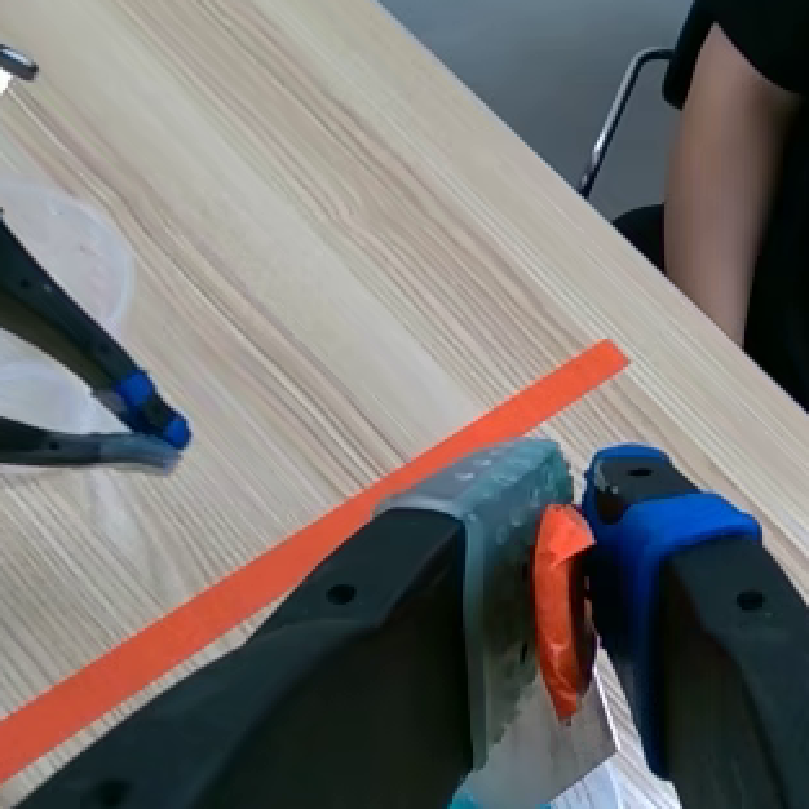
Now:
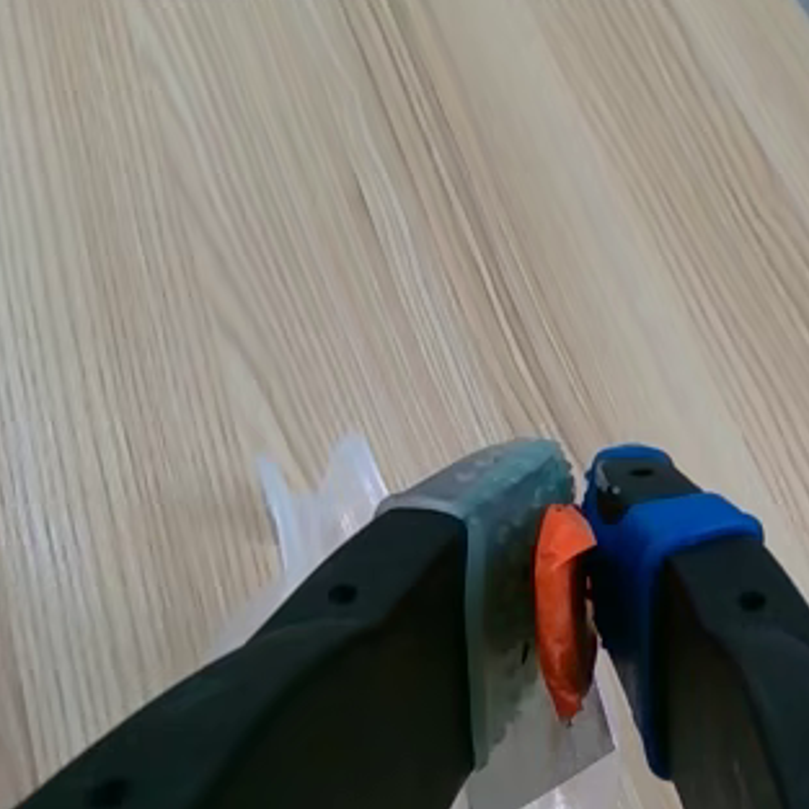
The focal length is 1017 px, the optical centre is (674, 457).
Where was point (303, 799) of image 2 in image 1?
on the gripper
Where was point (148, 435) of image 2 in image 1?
out of view
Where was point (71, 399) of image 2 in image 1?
out of view
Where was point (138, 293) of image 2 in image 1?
out of view
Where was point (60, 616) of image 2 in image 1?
out of view
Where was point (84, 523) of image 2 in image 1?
out of view
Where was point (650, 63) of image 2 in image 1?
out of view
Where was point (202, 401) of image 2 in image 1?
out of view
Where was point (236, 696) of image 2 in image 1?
on the gripper
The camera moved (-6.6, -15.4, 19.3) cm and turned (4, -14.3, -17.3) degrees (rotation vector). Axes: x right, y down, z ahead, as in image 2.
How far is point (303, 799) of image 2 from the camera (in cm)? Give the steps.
Same point in image 1: it moves with the camera, so can't triangulate
Depth ~ 7.5 cm
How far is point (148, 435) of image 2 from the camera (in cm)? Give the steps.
Same point in image 1: out of view, so can't triangulate
Depth ~ 32.4 cm
